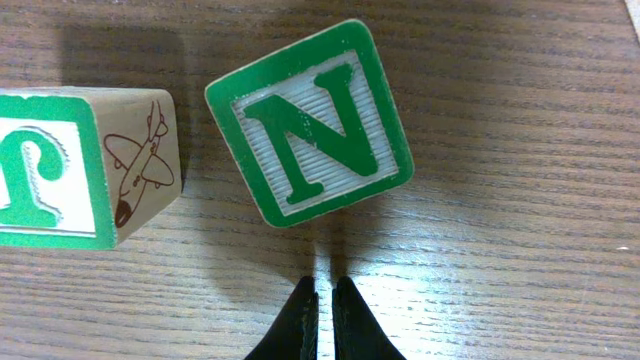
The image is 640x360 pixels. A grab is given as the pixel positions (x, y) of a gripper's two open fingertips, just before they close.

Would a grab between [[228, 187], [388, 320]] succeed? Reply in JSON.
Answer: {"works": false, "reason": "slips"}

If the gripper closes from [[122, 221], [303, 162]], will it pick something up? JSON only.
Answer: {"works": false, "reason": "finger_hits_object"}

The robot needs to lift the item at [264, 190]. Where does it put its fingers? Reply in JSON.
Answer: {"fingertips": [[222, 158], [424, 75]]}

